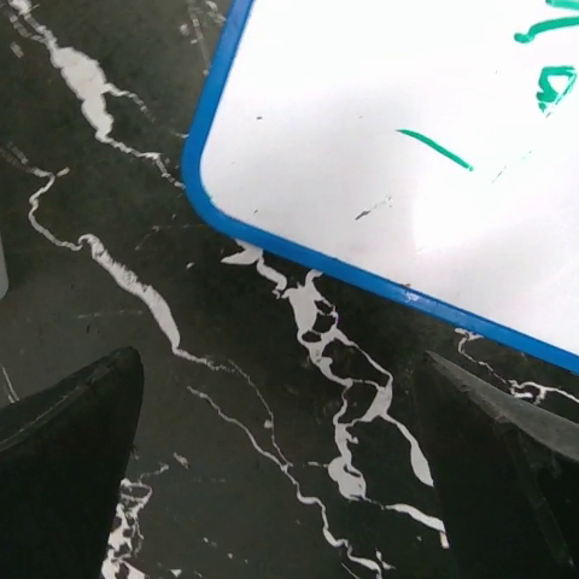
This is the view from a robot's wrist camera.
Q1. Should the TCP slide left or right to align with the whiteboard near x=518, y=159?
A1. Right, judging by the image.

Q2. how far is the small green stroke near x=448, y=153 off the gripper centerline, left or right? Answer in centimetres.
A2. About 5.2 cm to the right.

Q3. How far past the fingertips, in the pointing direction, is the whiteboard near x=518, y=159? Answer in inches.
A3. Looks like 1.9 in.

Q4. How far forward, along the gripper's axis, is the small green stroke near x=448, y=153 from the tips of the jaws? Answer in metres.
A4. 0.051 m more.

